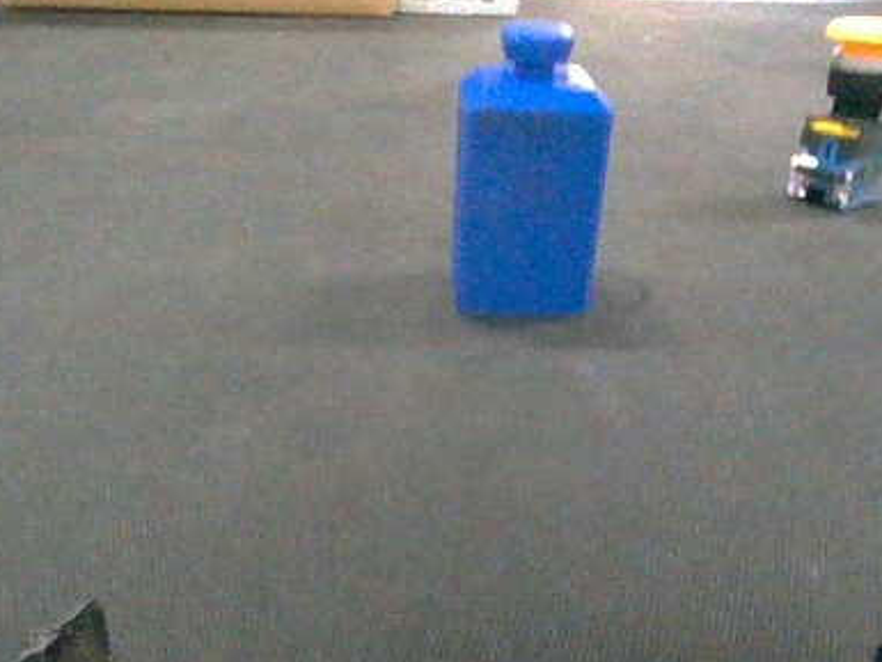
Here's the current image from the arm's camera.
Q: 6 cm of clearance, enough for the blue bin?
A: yes
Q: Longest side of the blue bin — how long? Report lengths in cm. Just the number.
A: 9.4
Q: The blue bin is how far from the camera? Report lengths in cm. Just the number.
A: 28.5
